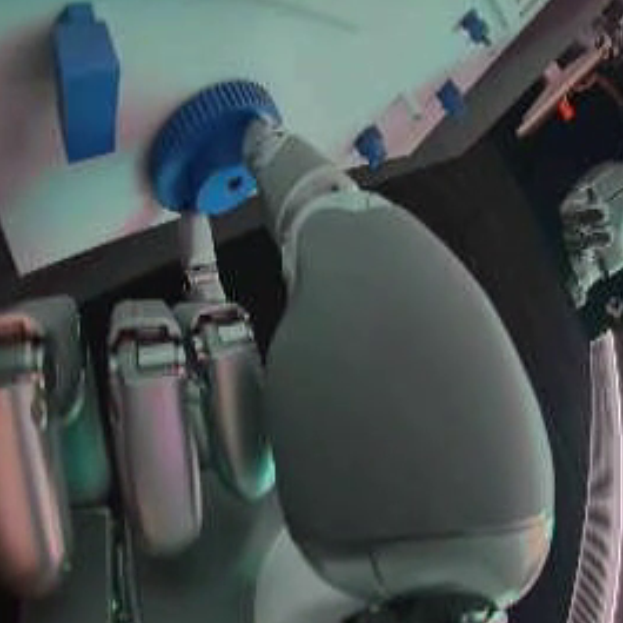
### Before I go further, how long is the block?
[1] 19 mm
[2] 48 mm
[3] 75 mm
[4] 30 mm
[4] 30 mm

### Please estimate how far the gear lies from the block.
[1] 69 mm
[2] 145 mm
[1] 69 mm

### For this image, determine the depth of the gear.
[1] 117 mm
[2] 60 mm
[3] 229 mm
[1] 117 mm

